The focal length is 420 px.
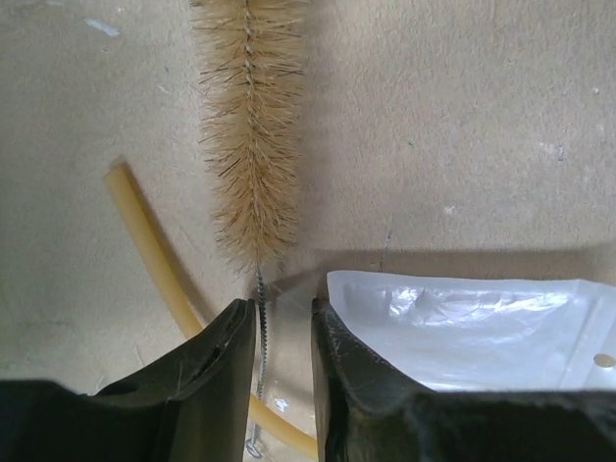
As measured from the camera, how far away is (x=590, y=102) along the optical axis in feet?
0.368

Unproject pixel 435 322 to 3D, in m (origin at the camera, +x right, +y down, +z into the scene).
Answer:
(0.043, 0.031, 0.142)

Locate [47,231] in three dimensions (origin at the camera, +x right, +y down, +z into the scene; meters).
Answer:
(-0.095, 0.000, 0.152)

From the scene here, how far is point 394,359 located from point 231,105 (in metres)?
0.103

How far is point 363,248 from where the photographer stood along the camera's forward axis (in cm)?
14.0

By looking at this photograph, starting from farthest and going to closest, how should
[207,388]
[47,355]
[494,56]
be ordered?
1. [47,355]
2. [494,56]
3. [207,388]

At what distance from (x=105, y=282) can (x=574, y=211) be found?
0.163m

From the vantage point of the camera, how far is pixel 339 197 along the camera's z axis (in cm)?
13.3

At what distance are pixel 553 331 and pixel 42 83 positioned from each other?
0.180m

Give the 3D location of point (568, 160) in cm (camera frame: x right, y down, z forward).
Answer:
(7.4, -2.0, 11.9)

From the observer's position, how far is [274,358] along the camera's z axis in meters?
0.167

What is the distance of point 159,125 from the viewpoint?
5.09 inches

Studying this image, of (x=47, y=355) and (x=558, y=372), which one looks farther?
(x=47, y=355)

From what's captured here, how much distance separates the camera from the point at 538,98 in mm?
113

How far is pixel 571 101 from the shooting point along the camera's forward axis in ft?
0.370

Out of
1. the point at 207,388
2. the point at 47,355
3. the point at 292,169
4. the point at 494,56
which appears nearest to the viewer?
the point at 207,388

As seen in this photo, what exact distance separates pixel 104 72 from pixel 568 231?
0.485 ft

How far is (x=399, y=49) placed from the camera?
11.2cm

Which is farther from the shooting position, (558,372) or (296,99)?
(558,372)

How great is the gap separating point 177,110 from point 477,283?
0.109 metres

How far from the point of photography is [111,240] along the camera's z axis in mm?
151
